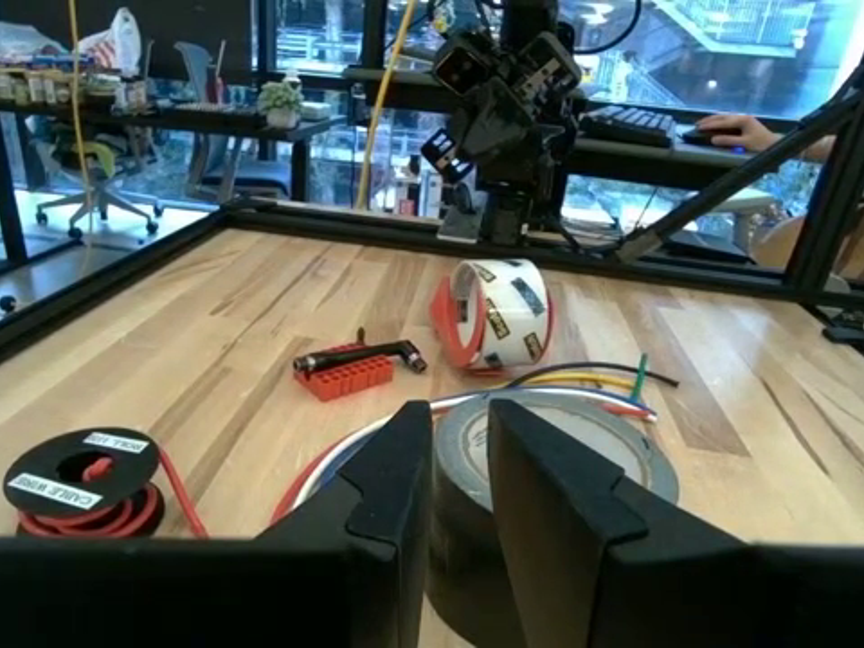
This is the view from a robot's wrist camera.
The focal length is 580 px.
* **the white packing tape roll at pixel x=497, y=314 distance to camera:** 16.3 in.
